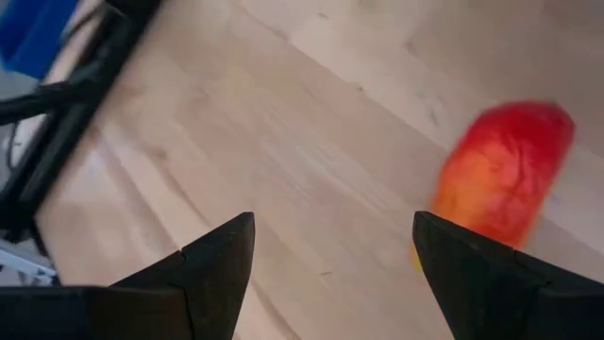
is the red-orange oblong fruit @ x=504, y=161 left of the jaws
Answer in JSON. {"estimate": false}
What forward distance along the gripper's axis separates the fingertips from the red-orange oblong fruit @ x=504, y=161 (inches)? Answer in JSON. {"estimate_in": 2.2}
